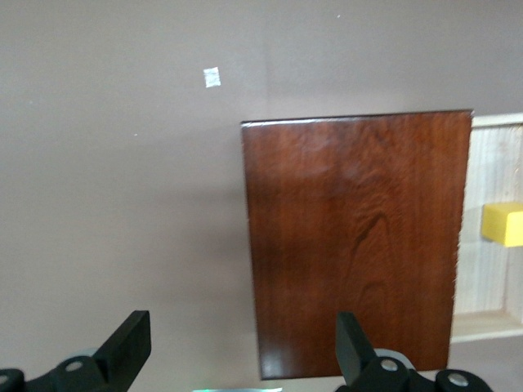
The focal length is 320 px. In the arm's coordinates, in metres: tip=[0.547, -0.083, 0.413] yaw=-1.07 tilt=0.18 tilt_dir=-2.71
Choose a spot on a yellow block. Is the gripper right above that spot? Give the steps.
Yellow block: pixel (502, 226)
Spot straight below the gripper: (256, 205)
Error right in the picture ≈ 0.336 m
Error up in the picture ≈ -0.055 m
Picture right, in the arm's axes = (cos(yaw), sin(yaw)) = (cos(-1.07), sin(-1.07)) = (0.480, -0.877)
Picture up, in the arm's axes = (-sin(yaw), cos(yaw)) = (0.877, 0.480)
Move = error right · picture right + error up · picture up = 0.336 · (0.480, -0.877) + (-0.055) · (0.877, 0.480) = (0.113, -0.321) m
New position = tip + move = (0.547, -0.083) + (0.113, -0.321) = (0.660, -0.404) m
Length of the move = √(0.113² + (-0.321)²) = 0.340 m
Lined up (within 0.02 m)? 0.340 ≥ 0.02, so no
